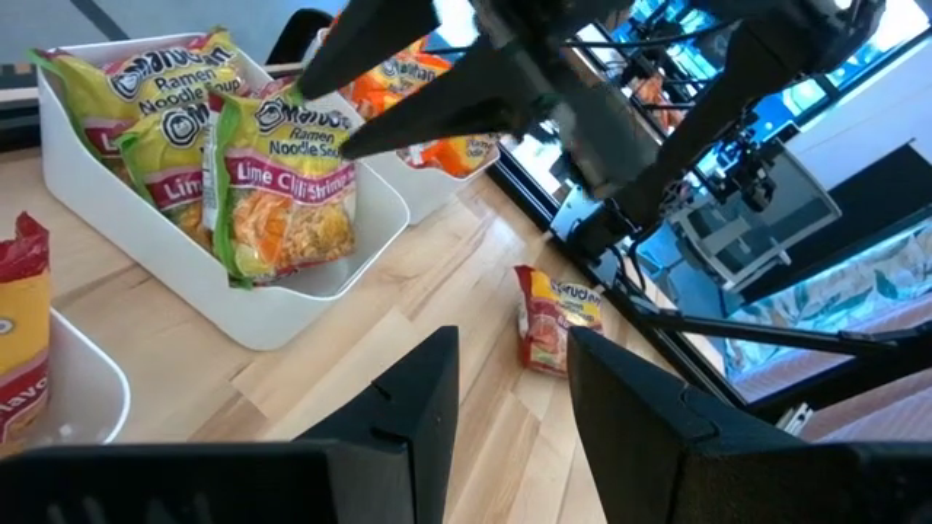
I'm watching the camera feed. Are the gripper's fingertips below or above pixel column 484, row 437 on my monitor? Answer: above
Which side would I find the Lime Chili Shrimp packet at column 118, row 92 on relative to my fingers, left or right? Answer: left
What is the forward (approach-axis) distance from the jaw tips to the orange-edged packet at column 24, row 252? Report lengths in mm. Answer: roughly 42 mm
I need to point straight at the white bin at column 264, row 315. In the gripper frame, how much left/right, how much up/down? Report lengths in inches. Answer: left by 5.3 in, down by 2.7 in
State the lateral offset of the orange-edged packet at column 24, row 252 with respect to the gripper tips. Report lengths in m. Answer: left by 0.150 m
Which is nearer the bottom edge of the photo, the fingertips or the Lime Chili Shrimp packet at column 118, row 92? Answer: the fingertips
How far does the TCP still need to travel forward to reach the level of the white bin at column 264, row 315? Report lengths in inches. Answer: roughly 6.3 in
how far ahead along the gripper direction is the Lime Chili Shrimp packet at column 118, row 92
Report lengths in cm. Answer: roughly 17.1 cm
